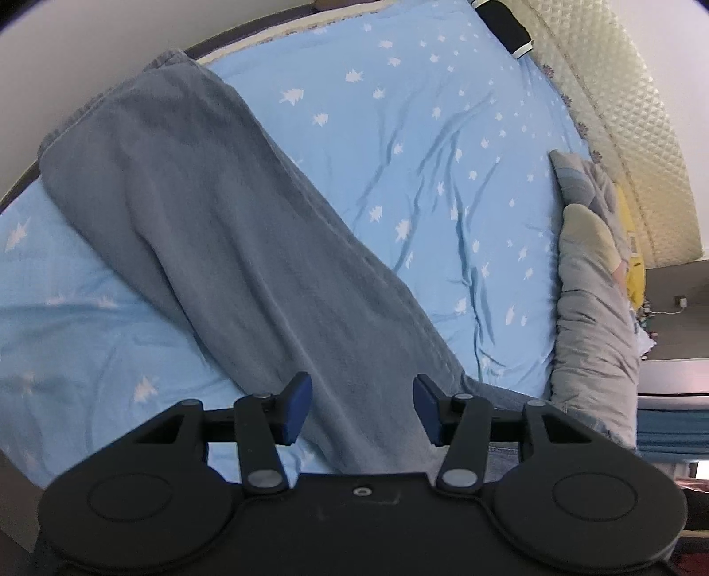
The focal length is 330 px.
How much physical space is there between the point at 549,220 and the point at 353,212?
2.015 feet

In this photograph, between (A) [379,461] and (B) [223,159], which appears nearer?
(B) [223,159]

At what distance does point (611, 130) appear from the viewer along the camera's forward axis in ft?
3.279

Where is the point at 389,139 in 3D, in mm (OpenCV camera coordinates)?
(45, -262, 476)

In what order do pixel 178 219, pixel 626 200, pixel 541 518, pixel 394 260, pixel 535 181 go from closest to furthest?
pixel 541 518 < pixel 178 219 < pixel 394 260 < pixel 535 181 < pixel 626 200

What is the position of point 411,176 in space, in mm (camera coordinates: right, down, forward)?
(81, -203, 492)

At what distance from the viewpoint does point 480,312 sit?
1.796 feet

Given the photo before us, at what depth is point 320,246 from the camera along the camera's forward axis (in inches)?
14.75

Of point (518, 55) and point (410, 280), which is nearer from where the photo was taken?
point (410, 280)

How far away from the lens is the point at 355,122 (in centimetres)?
44.3

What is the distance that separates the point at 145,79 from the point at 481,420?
41.2 cm

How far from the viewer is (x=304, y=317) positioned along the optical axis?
34.2cm

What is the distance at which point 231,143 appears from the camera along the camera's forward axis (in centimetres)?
30.7

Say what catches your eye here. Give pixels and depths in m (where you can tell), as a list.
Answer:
- light blue star-print bed sheet (434, 146): 0.529 m
- long grey-blue garment (229, 229): 0.311 m
- cream padded headboard (629, 124)
- little denim (500, 394)

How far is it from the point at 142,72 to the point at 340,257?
0.360 metres

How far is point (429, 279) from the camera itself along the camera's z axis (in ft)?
1.608

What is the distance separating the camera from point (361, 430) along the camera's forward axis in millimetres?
351

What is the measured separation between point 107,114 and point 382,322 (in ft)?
1.323
